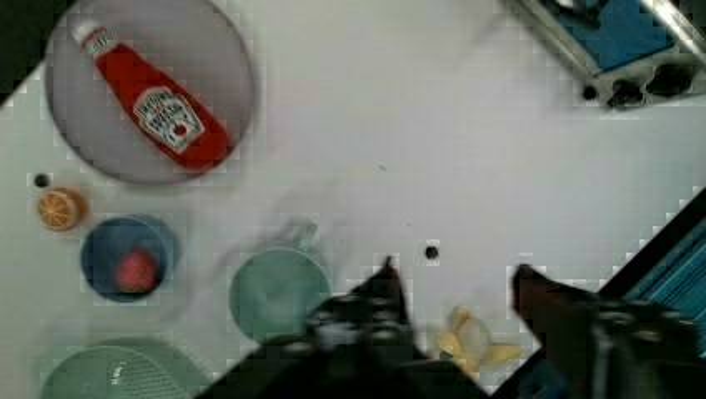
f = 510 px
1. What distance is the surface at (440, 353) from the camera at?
I'd estimate 59.2 centimeters.
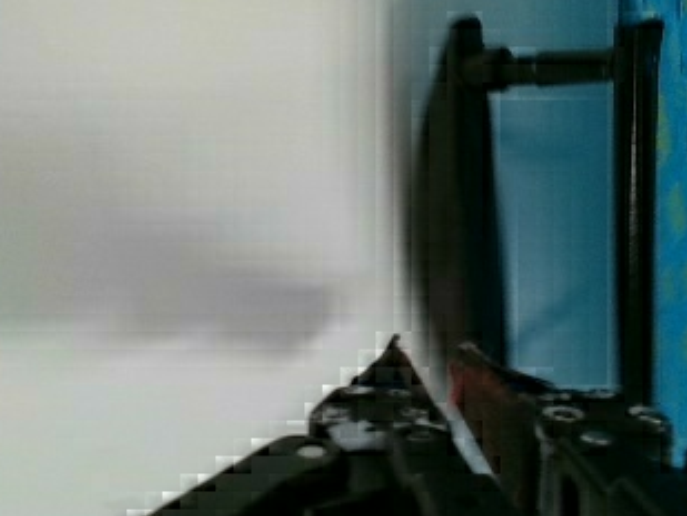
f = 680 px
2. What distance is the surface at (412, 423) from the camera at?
I'd estimate 12.1 centimeters.
